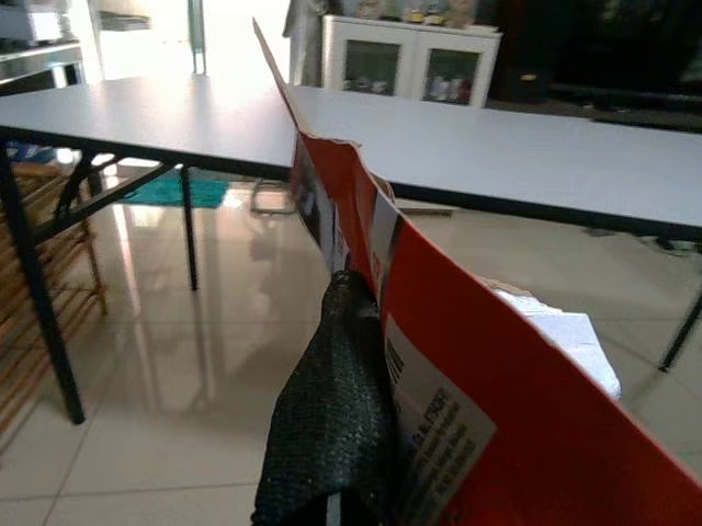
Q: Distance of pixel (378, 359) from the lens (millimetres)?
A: Around 67 mm.
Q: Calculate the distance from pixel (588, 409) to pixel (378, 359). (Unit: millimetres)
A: About 28 mm apart.
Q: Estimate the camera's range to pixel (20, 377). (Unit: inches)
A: It's 40.1 in away.
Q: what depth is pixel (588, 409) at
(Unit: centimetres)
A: It's roughly 5.1 cm from the lens.
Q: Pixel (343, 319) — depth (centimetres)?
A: Close to 7.2 cm.
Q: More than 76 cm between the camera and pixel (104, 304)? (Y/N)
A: Y
